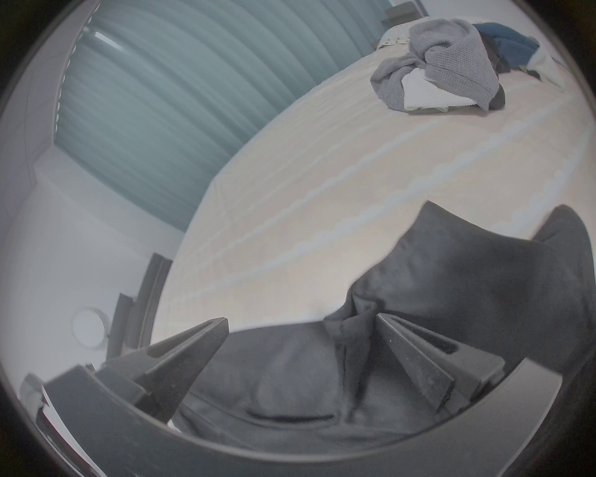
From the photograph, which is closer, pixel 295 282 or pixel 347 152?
pixel 295 282

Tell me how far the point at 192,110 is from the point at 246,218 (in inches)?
52.32

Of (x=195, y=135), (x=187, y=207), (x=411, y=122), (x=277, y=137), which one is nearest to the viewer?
(x=411, y=122)

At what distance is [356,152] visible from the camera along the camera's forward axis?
0.677 ft

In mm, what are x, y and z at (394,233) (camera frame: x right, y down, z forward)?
(83, -5, 125)

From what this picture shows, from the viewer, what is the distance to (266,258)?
0.747ft

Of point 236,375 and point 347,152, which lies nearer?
point 236,375

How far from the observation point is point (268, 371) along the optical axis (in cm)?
12.8

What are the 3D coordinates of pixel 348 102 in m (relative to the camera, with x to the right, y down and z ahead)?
(0.129, -0.346, 0.322)

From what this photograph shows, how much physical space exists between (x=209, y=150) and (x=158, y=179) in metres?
0.75

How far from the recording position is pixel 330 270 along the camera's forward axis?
15.1 cm

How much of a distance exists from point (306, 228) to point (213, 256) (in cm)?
29.6

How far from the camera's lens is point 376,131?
19.8 centimetres

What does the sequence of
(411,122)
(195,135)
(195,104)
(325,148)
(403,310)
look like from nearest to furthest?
(403,310) → (411,122) → (325,148) → (195,104) → (195,135)

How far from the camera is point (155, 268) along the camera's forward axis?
151.8 cm

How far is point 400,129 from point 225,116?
135.6cm

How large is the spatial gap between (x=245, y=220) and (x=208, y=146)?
1.31 m

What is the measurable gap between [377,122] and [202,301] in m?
0.49

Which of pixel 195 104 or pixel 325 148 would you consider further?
pixel 195 104

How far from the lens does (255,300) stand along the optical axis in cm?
20.1

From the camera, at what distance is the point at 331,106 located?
1.239 ft

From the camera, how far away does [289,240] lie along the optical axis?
0.693 feet

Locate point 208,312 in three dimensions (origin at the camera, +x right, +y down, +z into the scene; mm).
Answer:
(-177, 145, 276)
